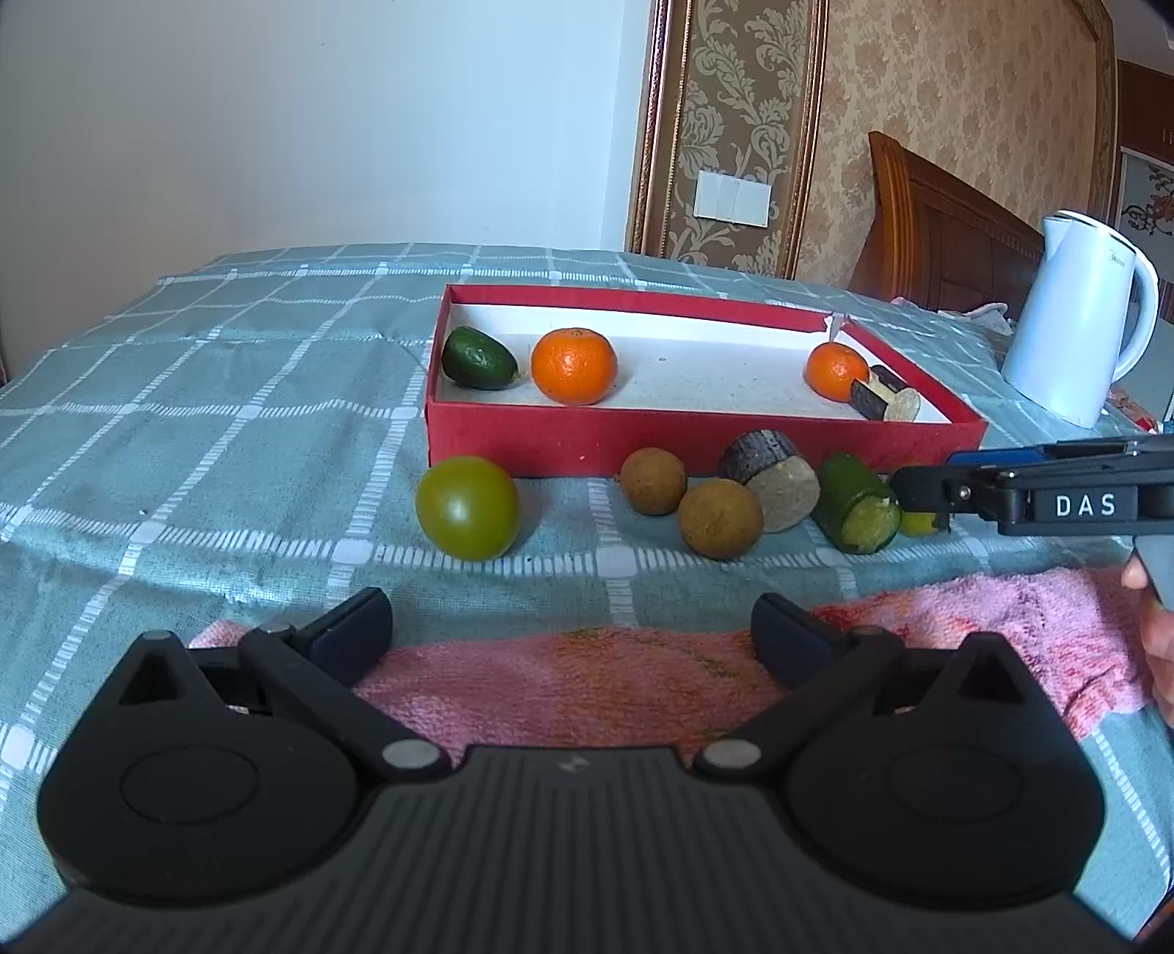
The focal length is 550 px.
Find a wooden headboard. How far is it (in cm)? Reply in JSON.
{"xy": [943, 246], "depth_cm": 110.3}
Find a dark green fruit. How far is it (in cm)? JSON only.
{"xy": [478, 362], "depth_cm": 27.6}
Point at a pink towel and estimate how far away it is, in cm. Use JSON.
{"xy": [601, 684], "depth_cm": 12.3}
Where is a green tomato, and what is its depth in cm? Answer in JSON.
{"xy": [467, 501], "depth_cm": 16.6}
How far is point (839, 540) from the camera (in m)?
0.20
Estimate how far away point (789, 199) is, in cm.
96.1
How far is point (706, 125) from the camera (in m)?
0.82
